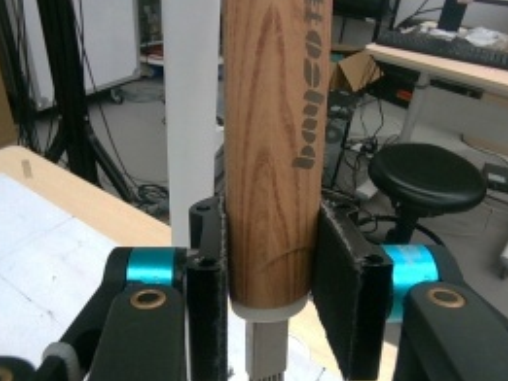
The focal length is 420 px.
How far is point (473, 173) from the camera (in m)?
1.157
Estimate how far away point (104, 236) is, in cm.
58.0
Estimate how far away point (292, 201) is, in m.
0.095
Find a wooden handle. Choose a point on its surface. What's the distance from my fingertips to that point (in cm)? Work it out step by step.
Where the fingertips would meet: pixel (258, 248), depth ≈ 11.2 cm
Wooden handle: pixel (279, 12), depth ≈ 8.3 cm
Forward = object depth - fingertip depth = 8.3 - 11.2 = -2.9 cm
Right of the fingertips ≈ 0.2 cm
Down from the fingertips ≈ -4.9 cm
Distance = √(forward² + right² + down²) = √((-2.9)² + 0.2² + (-4.9)²) = 5.7 cm
